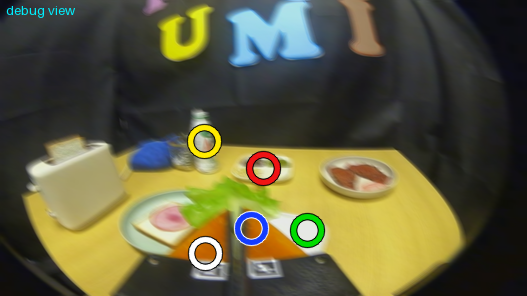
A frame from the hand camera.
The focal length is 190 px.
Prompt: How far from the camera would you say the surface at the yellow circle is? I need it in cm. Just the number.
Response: 51.3

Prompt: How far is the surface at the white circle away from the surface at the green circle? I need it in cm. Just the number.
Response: 26.4

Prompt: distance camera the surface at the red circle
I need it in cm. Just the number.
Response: 54.6

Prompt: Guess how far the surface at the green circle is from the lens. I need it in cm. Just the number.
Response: 29.9

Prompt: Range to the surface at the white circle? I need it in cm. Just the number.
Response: 8.3

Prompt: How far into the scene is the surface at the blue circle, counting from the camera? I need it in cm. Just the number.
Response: 11.9

